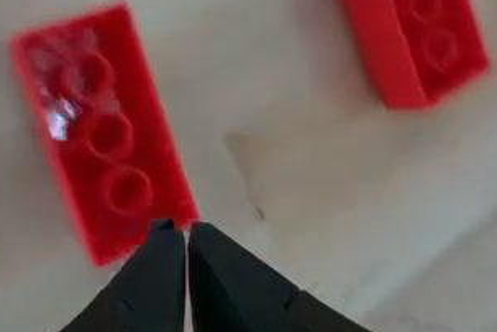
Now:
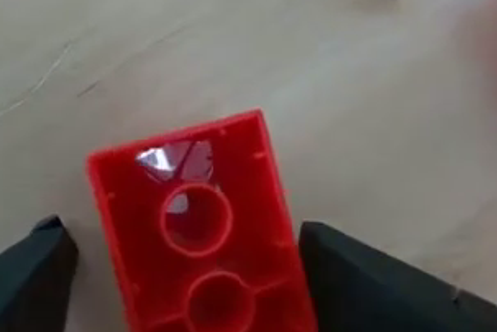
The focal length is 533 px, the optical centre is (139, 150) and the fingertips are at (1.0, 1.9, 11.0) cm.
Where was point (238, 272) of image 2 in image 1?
[122, 112]
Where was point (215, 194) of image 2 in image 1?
[101, 59]
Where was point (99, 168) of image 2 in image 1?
[19, 43]
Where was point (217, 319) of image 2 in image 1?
[109, 145]
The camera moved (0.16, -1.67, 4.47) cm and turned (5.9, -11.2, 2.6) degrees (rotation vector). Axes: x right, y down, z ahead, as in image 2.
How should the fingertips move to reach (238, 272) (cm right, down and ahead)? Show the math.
Match in image 1: (122, 112)
Lens distortion: small
With the camera's turn undone = (122, 112) rotated by (-5.9, 11.2, -2.6) degrees = (226, 165)
Shift in y = 165 - 272 = -107 px
Pixels from centre = 165 - 150 = 15 px
Depth = (focal length × move down - pixels from centre × move ahead) / shift = (533 × (-1.67) - 15 × 4.47) / (-107) = (-890.11 - 67.05) / (-107) = -957.16 / (-107) = 8.9 cm
Right of the camera = (x - centre x) × depth / focal length = (238 - 139) × 8.9 / 533 = 1.7 cm
Down from the camera = (y - centre y) × depth / focal length = (272 - 150) × 8.9 / 533 = 2.0 cm
Offset = (right, down, depth) - fingertips = (1.7, 2.0, 8.9) - (1.0, 1.9, 11.0) = (0.7, 0.1, -2.1) cm
Between the fingers? yes
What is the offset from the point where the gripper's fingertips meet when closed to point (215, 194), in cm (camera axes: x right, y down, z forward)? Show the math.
Match in image 1: (101, 59)
Lens distortion: small
With the camera's turn undone = (101, 59) rotated by (-5.9, 11.2, -2.6) degrees = (203, 114)
Shift in y = 114 - 194 = -80 px
Pixels from centre = 114 - 150 = -36 px
Depth = (focal length × move down - pixels from centre × move ahead) / shift = (533 × (-1.67) - (-36) × 4.47) / (-80) = (-890.11 - (-160.92)) / (-80) = -729.19 / (-80) = 9.1 cm
Right of the camera = (x - centre x) × depth / focal length = (215 - 139) × 9.1 / 533 = 1.3 cm
Down from the camera = (y - centre y) × depth / focal length = (194 - 150) × 9.1 / 533 = 0.8 cm
Offset = (right, down, depth) - fingertips = (1.3, 0.8, 9.1) - (1.0, 1.9, 11.0) = (0.3, -1.1, -1.9) cm
Between the fingers? maybe
